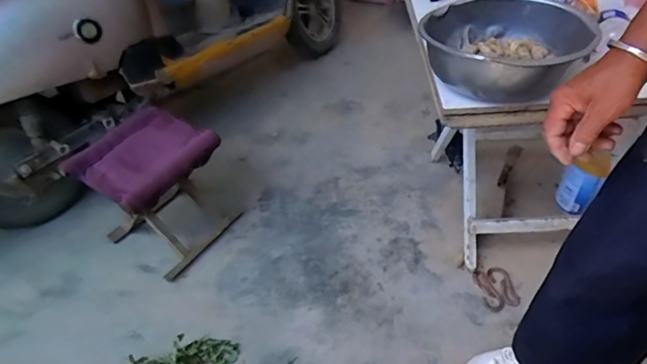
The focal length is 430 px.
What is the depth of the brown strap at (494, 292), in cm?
100.3
